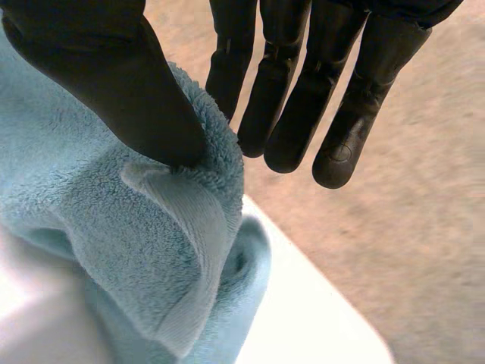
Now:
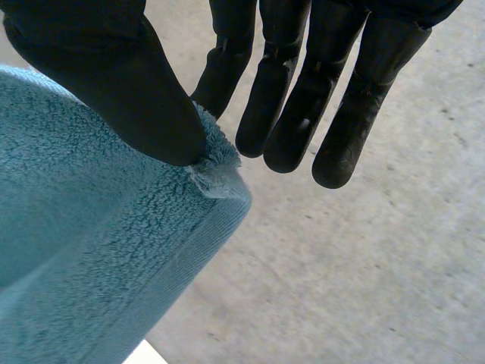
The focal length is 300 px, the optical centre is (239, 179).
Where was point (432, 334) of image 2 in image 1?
out of view
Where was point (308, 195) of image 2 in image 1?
[472, 89]
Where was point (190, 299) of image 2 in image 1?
[325, 197]
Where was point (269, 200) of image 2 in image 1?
[420, 97]
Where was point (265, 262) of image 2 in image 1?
[410, 164]
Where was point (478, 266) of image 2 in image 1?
out of view
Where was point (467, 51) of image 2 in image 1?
out of view
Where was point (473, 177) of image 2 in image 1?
out of view
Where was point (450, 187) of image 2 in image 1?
out of view
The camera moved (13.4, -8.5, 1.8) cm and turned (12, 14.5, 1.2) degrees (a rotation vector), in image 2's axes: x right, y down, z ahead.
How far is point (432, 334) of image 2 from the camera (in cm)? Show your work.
Same point in image 1: out of view, so can't triangulate
Estimated depth: about 62.0 cm
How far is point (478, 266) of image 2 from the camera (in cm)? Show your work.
Same point in image 1: out of view, so can't triangulate
Estimated depth: about 63.2 cm
